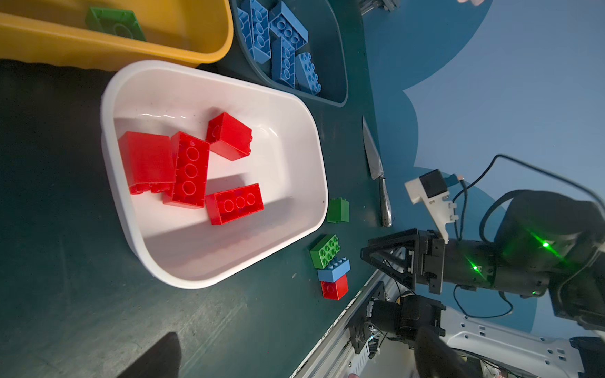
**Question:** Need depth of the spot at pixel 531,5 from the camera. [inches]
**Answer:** ~21.8 inches.

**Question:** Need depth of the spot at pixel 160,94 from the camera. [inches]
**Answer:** ~7.9 inches.

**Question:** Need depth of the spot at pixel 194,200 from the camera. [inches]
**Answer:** ~8.6 inches.

